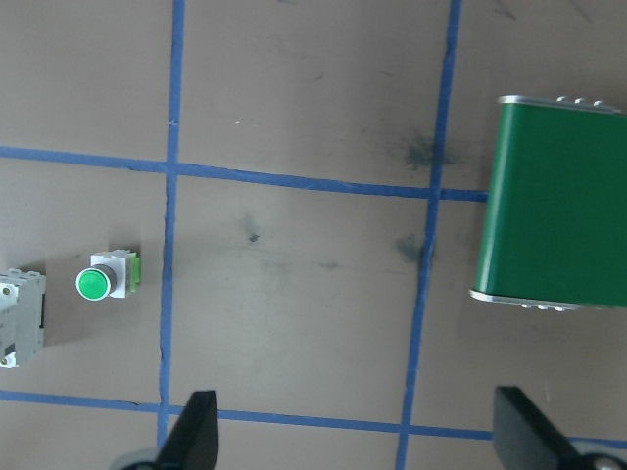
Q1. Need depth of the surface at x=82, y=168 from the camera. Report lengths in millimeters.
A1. 413 millimeters

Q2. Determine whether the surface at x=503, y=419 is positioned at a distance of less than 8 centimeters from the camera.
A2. no

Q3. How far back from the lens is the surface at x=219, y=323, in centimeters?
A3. 43.6 centimeters

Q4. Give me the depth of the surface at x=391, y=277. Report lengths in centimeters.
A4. 43.1 centimeters

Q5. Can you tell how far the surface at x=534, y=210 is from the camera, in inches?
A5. 14.0 inches

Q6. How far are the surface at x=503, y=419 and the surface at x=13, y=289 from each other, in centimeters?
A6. 40.3 centimeters

